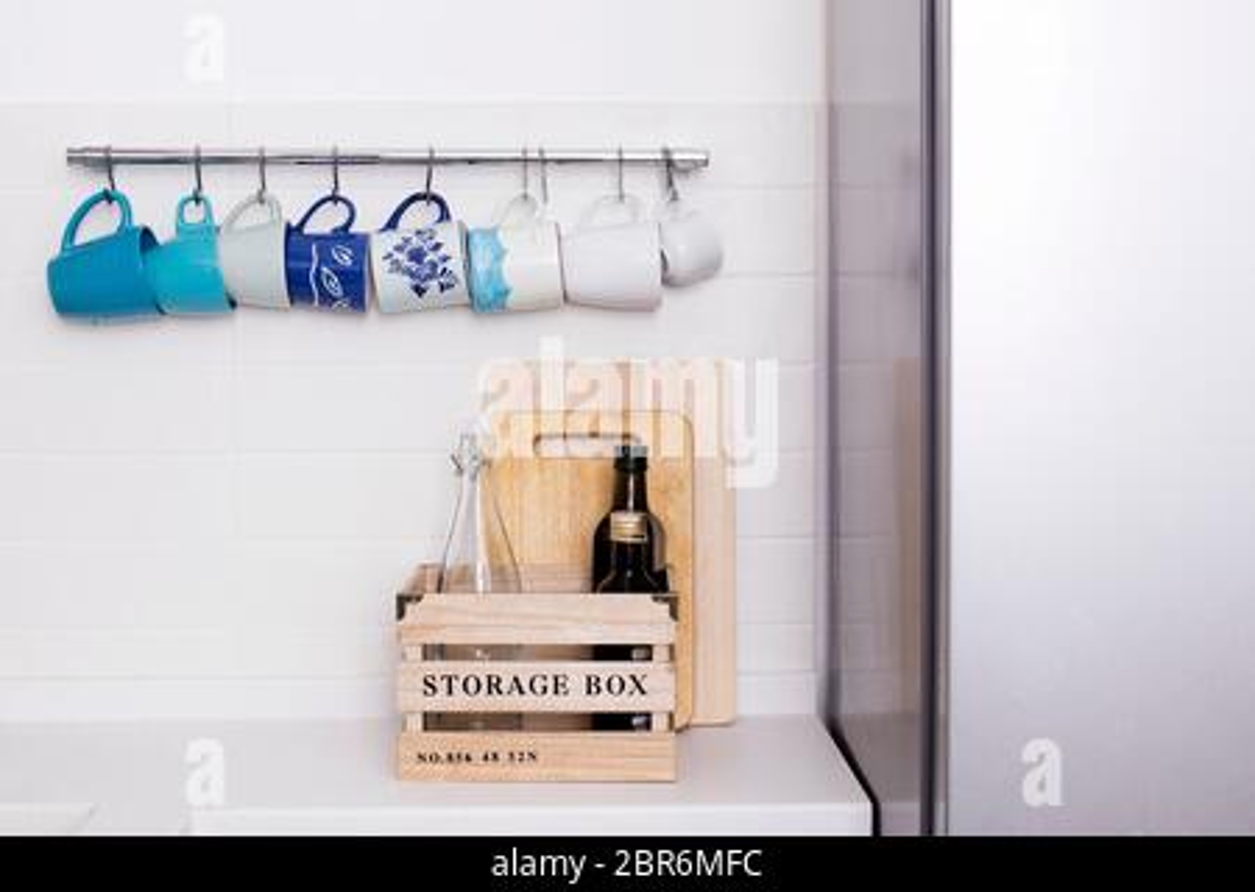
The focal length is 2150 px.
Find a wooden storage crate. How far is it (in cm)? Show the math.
Location: (534, 684)
Endpoints: (397, 678), (673, 692)
Apparent size = √((673 - 397)² + (692 - 678)²) = 276 px
Real size ≈ 23.2 cm
Depth = focal length · real size / apparent size = 2150 · 23.2 / 276 = 180.7 cm
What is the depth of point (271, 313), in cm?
201.9
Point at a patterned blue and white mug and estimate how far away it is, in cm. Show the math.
Location: (419, 260)
Endpoints: (411, 310), (428, 193)
Apparent size = √((428 - 411)² + (310 - 193)²) = 118 px
Real size ≈ 10.7 cm
Depth = focal length · real size / apparent size = 2150 · 10.7 / 118 = 195.0 cm
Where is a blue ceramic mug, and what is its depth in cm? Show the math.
Location: (104, 266)
Endpoints: (96, 319), (115, 190)
Apparent size = √((115 - 96)² + (319 - 190)²) = 130 px
Real size ≈ 11.8 cm
Depth = focal length · real size / apparent size = 2150 · 11.8 / 130 = 195.2 cm
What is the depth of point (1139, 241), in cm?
159.4
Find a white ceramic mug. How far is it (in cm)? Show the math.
Location: (614, 257)
Endpoints: (612, 308), (617, 196)
Apparent size = √((617 - 612)² + (308 - 196)²) = 112 px
Real size ≈ 10.2 cm
Depth = focal length · real size / apparent size = 2150 · 10.2 / 112 = 195.8 cm
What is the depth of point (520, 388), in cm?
200.7
